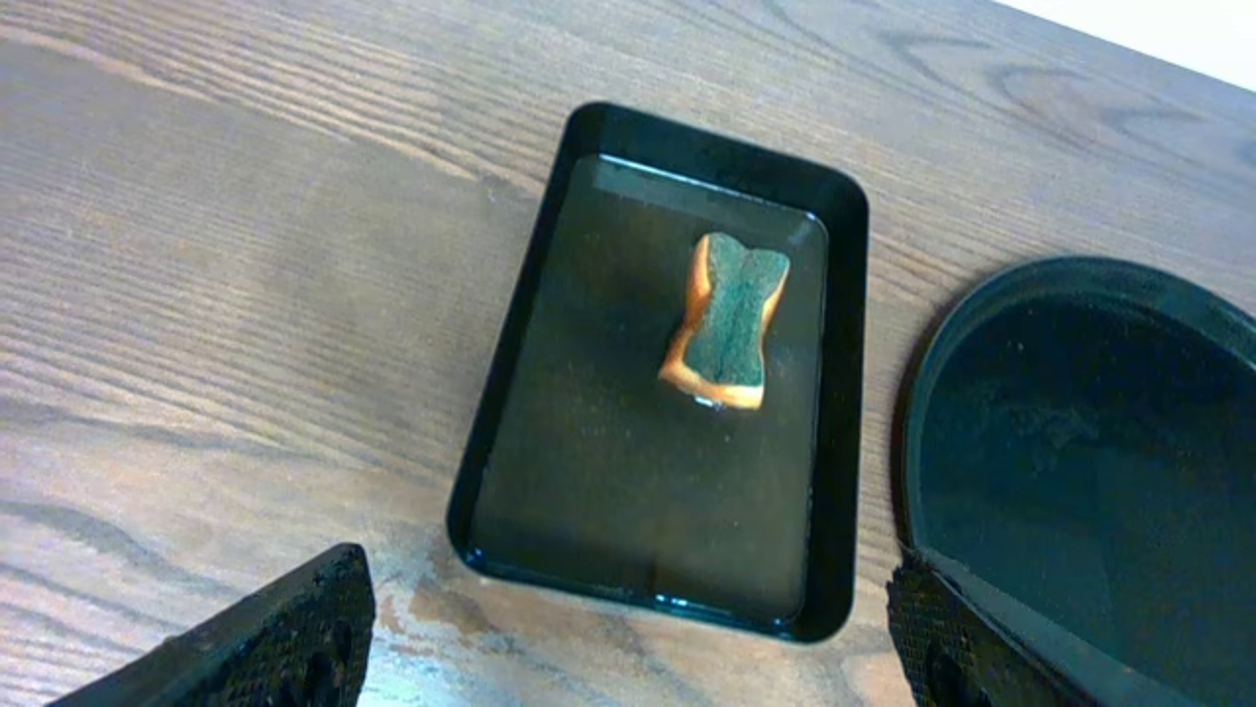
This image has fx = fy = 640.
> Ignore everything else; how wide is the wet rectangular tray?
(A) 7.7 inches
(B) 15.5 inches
(A) 7.7 inches
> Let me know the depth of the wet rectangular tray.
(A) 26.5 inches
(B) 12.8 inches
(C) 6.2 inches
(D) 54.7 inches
(B) 12.8 inches
